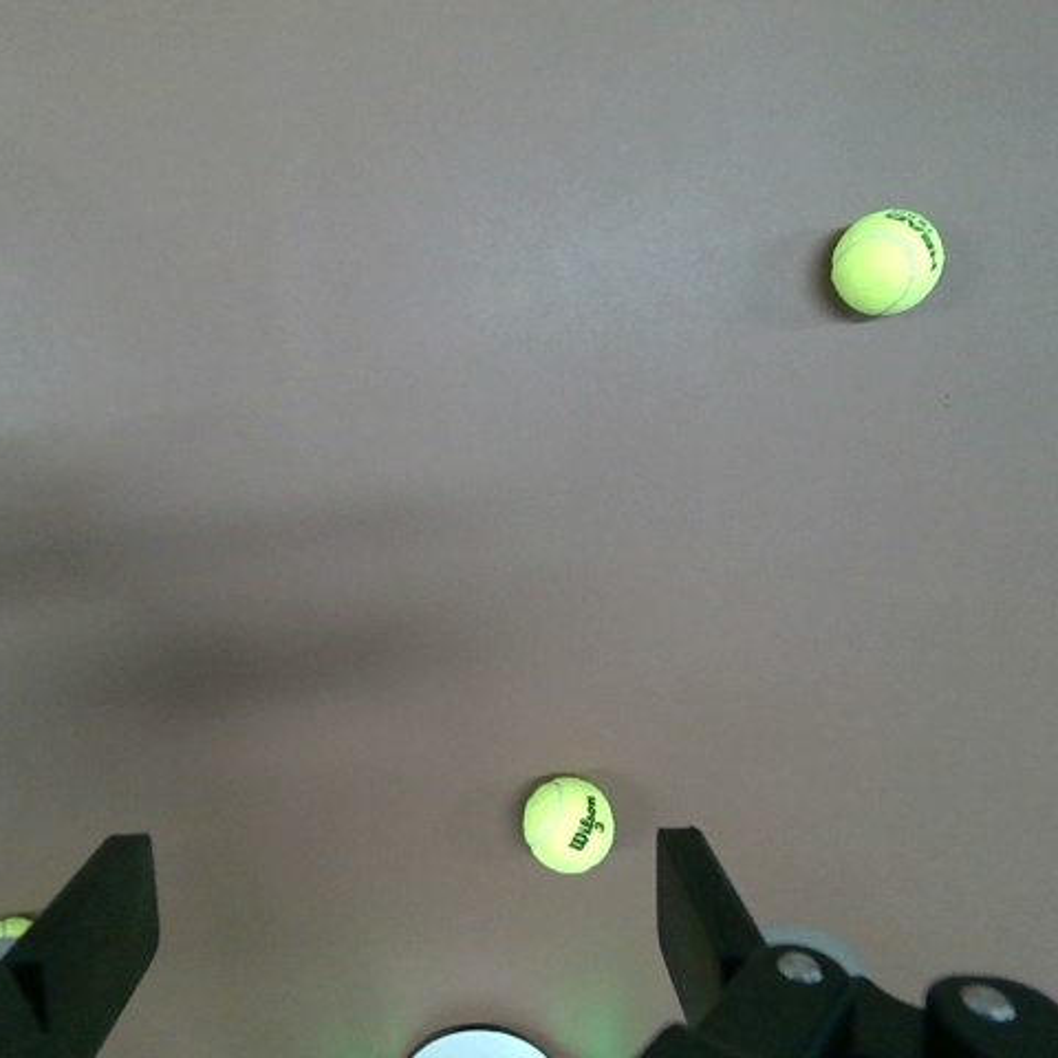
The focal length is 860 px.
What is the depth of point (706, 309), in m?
0.601
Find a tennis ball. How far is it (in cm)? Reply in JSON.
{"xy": [887, 258], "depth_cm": 53.8}
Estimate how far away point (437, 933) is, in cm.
70.2
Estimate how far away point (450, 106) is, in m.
0.579
